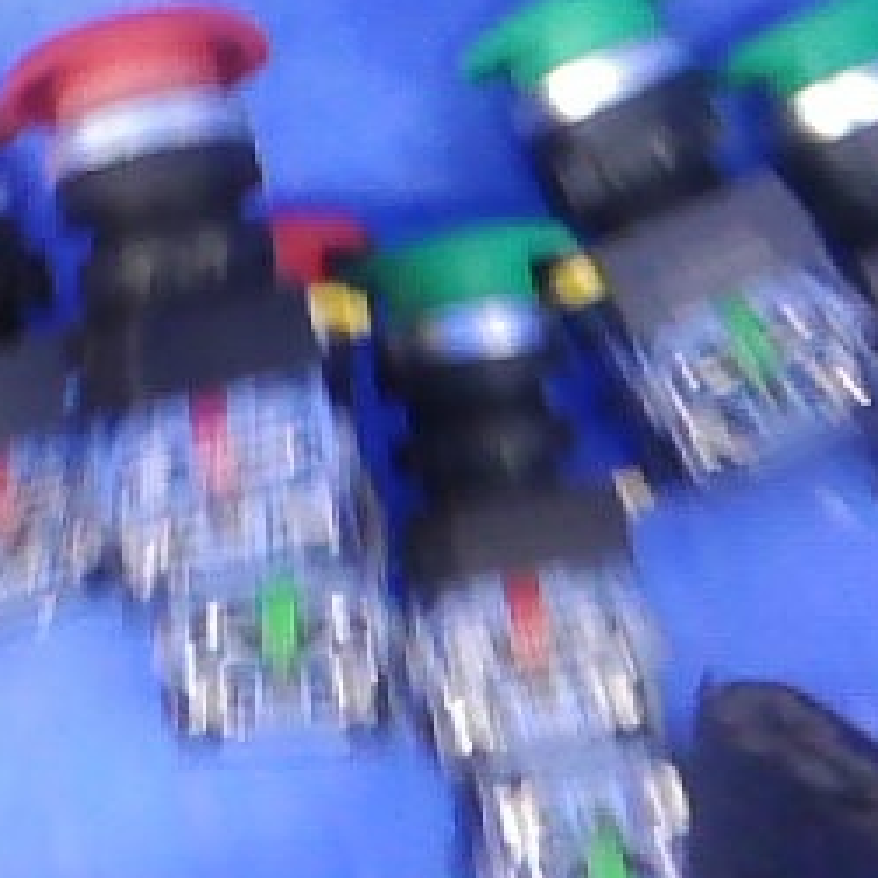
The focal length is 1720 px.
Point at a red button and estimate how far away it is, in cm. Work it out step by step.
Location: (166, 50)
Endpoints: (6, 87), (263, 32)
Apparent span = sqrt((263 - 6)**2 + (87 - 32)**2) = 263 px
Physical span ~ 3.6 cm
Depth = focal length * physical span / apparent span = 1720 * 3.6 / 263 = 23.5 cm
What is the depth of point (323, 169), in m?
0.281
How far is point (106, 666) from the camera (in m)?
0.270
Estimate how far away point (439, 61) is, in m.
0.284
